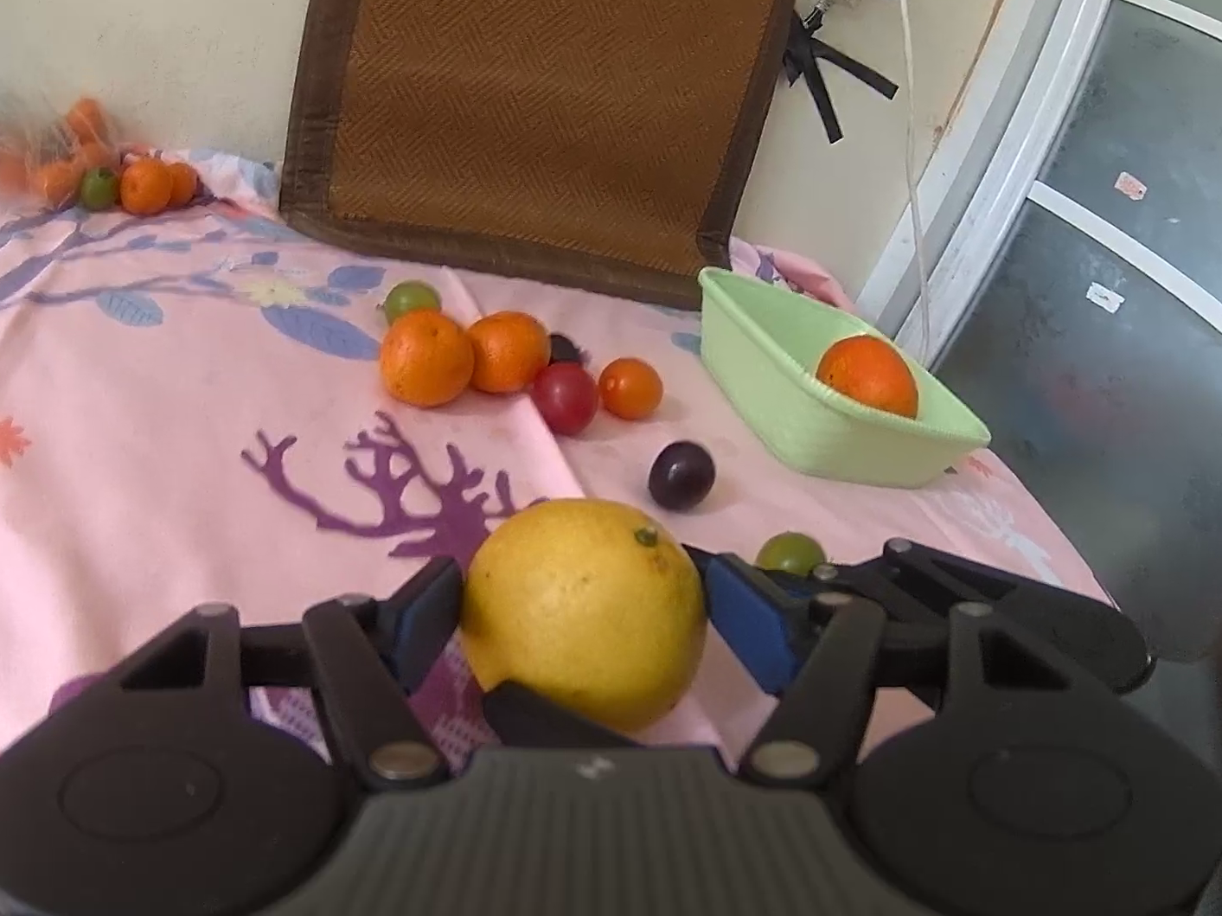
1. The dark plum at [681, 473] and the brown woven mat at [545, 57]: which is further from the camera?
The brown woven mat.
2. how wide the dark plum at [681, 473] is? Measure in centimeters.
Roughly 2.9 centimeters.
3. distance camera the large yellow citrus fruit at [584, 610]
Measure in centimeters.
Roughly 12.1 centimeters.
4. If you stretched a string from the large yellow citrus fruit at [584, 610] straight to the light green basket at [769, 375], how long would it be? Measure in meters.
Roughly 0.230 meters.
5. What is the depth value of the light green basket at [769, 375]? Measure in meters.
Roughly 0.323 meters.
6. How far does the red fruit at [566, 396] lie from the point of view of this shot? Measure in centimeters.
Roughly 26.6 centimeters.
